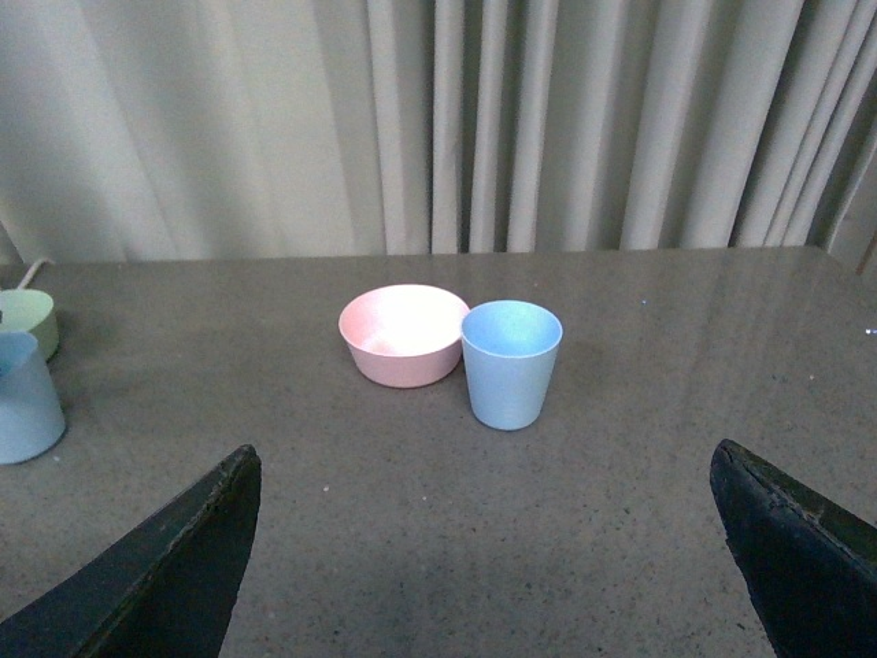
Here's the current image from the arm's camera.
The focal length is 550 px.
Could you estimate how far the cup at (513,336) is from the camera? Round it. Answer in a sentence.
The cup at (513,336) sits 46 cm from the camera.

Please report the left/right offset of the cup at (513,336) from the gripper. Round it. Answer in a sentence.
The lateral move that lines the hand up with the cup at (513,336) is 5 cm right.

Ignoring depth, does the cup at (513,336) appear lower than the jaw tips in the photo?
No.

